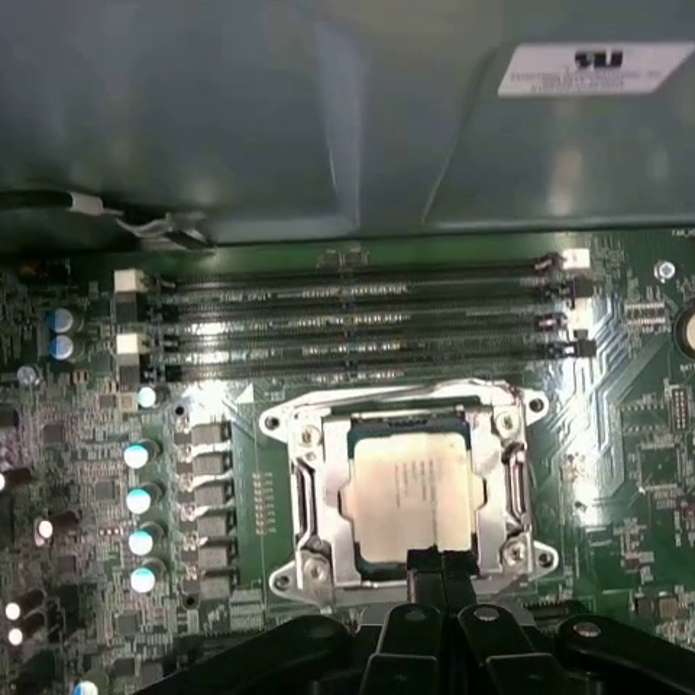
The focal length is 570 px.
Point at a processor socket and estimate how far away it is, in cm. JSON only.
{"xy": [401, 469], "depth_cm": 19.9}
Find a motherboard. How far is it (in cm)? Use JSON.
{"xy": [206, 449], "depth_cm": 20.1}
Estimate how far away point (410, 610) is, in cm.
11.6
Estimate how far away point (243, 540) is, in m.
0.20
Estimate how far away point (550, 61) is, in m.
0.10
